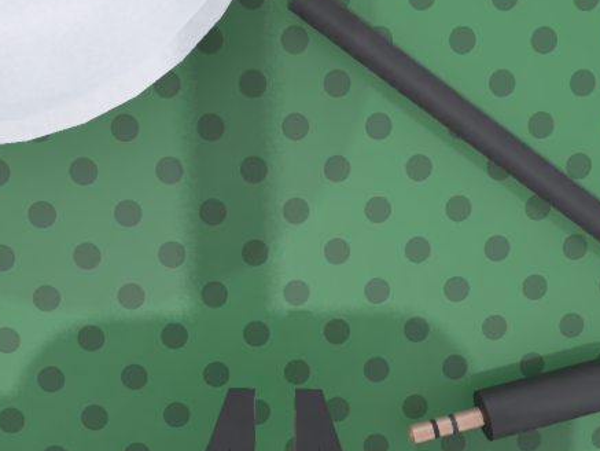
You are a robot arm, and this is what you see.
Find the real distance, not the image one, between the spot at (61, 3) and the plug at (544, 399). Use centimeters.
About 10.7 cm

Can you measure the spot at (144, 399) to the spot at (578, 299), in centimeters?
About 8.3 cm

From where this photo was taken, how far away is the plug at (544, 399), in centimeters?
About 13.9 cm

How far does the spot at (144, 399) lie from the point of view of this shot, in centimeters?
About 14.1 cm

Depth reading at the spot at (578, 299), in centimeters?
About 14.7 cm

